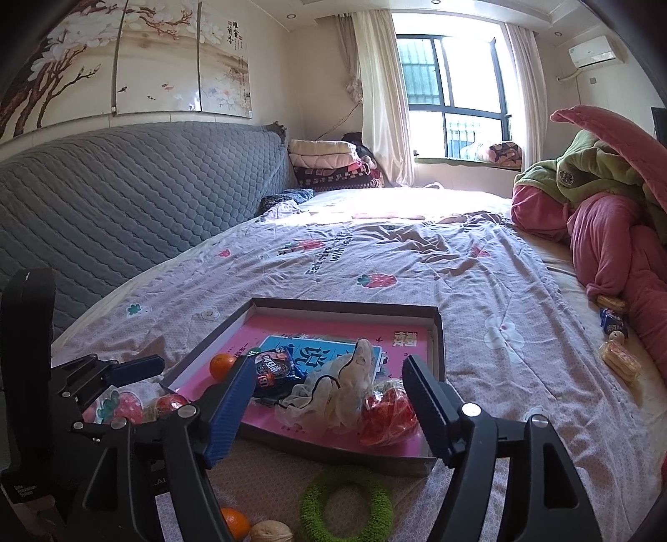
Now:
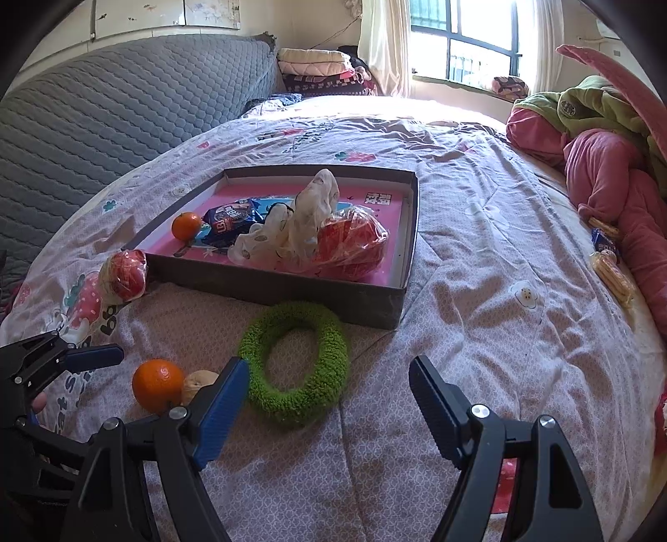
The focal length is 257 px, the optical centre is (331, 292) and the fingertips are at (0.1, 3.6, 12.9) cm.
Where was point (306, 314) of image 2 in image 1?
[355, 478]
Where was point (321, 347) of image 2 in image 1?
[372, 507]
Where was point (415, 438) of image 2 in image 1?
out of view
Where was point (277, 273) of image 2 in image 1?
[328, 447]
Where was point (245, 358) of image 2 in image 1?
[309, 515]
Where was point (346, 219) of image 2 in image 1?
[389, 402]
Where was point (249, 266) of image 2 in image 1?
[302, 438]
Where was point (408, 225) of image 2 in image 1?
[435, 366]
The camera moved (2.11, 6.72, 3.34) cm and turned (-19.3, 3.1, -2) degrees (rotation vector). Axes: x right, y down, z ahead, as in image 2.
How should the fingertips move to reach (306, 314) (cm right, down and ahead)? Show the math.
Match in image 1: (355, 478)
Lens distortion: too large to triangulate
Estimated depth ≈ 16.0 cm
Right of the camera = (x − centre x) × depth ÷ focal length = (306 − 331) × 16.0 ÷ 257 = -1.6 cm
Down from the camera = (y − centre y) × depth ÷ focal length = (314 − 292) × 16.0 ÷ 257 = 1.4 cm
From the fingertips = (right, down, depth) − fingertips = (-1.6, 1.4, 16.0) − (0.1, 3.6, 12.9) = (-1.7, -2.2, 3.1) cm
Is that point where the fingertips would close? no
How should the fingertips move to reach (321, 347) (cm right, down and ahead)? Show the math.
Match in image 1: (372, 507)
Lens distortion: too large to triangulate
Estimated depth ≈ 13.7 cm
Right of the camera = (x − centre x) × depth ÷ focal length = (321 − 331) × 13.7 ÷ 257 = -0.5 cm
Down from the camera = (y − centre y) × depth ÷ focal length = (347 − 292) × 13.7 ÷ 257 = 2.9 cm
From the fingertips = (right, down, depth) − fingertips = (-0.5, 2.9, 13.7) − (0.1, 3.6, 12.9) = (-0.6, -0.7, 0.8) cm
Is that point where the fingertips would close? maybe
